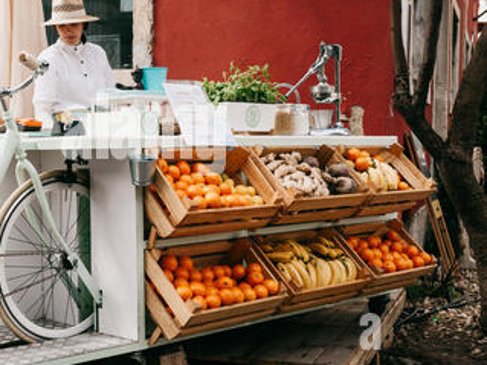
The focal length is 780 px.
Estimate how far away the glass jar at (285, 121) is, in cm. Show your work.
Endpoints: (286, 104), (284, 135)
True size ~ 18.0 cm
Size in the image = sqrt((286 - 284)**2 + (135 - 104)**2) = 31 px
Distance from the camera = focal length * true size / size in the image = 780 * 18.0 / 31 = 452.9 cm
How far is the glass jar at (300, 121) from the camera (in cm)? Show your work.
Endpoints: (300, 103), (302, 135)
True size ~ 19.1 cm
Size in the image = sqrt((302 - 300)**2 + (135 - 103)**2) = 32 px
Distance from the camera = focal length * true size / size in the image = 780 * 19.1 / 32 = 465.6 cm
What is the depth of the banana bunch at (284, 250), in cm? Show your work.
Endpoints: (262, 251), (309, 250)
True size ~ 25.5 cm
Size in the image = sqrt((309 - 262)**2 + (251 - 250)**2) = 47 px
Distance from the camera = focal length * true size / size in the image = 780 * 25.5 / 47 = 423.2 cm
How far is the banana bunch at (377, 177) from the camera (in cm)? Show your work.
Endpoints: (361, 176), (399, 176)
True size ~ 22.9 cm
Size in the image = 399 - 361 = 38 px
Distance from the camera = focal length * true size / size in the image = 780 * 22.9 / 38 = 470.1 cm
